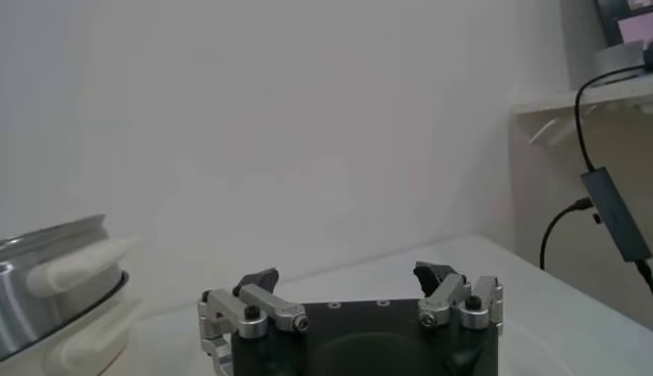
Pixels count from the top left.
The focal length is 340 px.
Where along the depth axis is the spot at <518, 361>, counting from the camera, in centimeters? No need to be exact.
That's 30 centimeters.
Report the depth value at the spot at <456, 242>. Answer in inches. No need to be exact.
Roughly 25 inches from the viewpoint.
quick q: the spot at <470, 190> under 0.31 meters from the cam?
No.
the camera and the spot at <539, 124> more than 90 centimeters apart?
No.
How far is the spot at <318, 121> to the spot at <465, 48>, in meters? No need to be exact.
Estimated: 0.28 meters.
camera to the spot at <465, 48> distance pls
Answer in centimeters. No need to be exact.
Approximately 58 centimeters.
